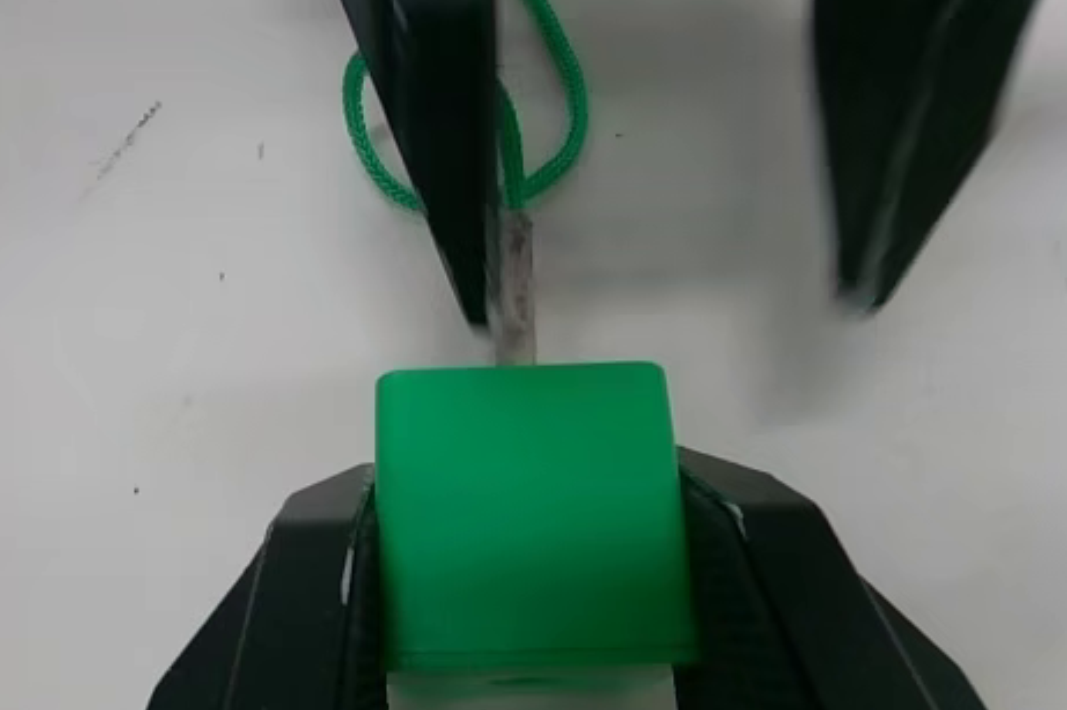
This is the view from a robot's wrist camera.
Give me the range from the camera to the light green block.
That's 3 inches.
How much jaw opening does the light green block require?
1 inch, roughly.
